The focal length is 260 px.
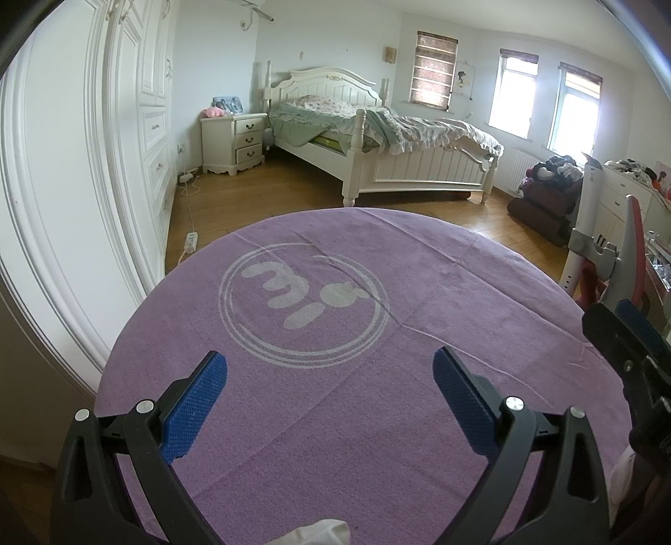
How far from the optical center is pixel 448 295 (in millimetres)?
251

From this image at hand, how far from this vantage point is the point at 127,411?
11.5cm

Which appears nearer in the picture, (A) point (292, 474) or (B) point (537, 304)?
(A) point (292, 474)

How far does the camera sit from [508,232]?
1928 millimetres

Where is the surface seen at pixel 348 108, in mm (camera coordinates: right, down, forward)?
(239, -2170, 2755)

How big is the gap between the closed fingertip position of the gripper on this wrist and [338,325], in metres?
0.08

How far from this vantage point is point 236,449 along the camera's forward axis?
0.393 ft

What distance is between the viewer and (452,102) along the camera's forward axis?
308.6 centimetres

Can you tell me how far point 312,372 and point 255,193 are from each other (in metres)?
1.94

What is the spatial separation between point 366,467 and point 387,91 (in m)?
4.41

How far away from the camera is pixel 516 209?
2263 mm

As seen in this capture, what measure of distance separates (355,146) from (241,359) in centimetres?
153.8

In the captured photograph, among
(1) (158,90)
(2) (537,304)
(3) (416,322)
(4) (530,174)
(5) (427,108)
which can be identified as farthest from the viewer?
(5) (427,108)

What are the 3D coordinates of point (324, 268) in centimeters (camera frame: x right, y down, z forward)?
(-0.5, -1.1, 26.1)

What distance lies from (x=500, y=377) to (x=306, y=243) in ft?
0.79

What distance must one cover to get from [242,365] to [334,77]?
3809 mm

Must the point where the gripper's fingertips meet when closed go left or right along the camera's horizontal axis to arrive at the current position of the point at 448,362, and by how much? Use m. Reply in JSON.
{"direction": "right", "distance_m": 0.049}

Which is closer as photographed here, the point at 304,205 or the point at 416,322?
the point at 416,322

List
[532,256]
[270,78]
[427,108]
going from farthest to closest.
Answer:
[427,108]
[270,78]
[532,256]

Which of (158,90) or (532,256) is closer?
(158,90)

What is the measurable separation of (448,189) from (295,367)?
237.5cm

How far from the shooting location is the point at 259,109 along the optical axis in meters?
2.60

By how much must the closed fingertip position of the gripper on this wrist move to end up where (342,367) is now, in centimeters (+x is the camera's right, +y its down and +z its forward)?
(0.9, 2.8, 4.8)

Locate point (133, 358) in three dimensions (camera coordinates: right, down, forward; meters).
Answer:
(-0.149, 0.060, 0.147)

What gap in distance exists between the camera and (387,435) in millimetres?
139

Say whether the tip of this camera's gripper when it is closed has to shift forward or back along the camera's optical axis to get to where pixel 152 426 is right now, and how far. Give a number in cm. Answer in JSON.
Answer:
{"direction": "back", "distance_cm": 7.6}

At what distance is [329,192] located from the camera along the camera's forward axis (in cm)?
197.5
